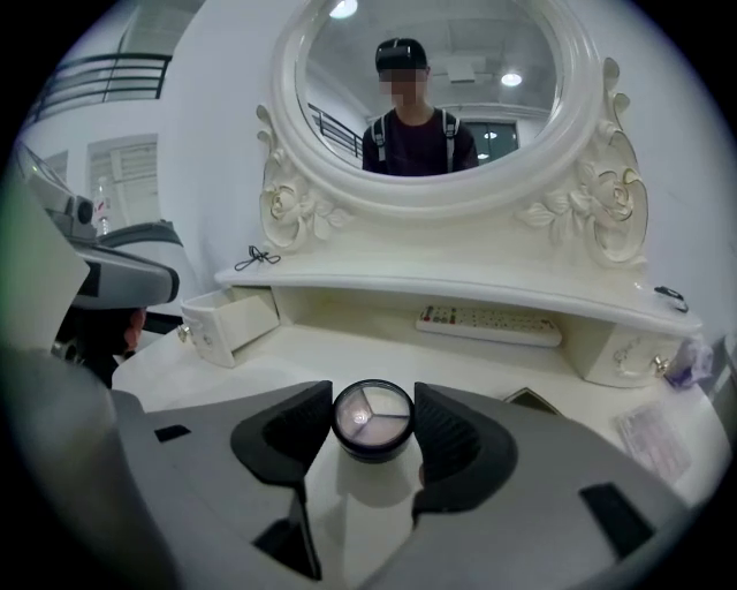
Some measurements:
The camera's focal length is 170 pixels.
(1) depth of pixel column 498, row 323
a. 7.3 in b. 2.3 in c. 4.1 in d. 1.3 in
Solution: a
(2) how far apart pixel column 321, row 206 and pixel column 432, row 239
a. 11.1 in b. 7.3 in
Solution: b
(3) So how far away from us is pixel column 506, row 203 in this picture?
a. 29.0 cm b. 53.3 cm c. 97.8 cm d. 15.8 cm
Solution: d
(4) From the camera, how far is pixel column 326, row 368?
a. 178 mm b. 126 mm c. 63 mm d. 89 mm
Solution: a
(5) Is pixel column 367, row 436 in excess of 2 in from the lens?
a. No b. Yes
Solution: b
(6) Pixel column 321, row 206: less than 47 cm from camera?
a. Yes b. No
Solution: a
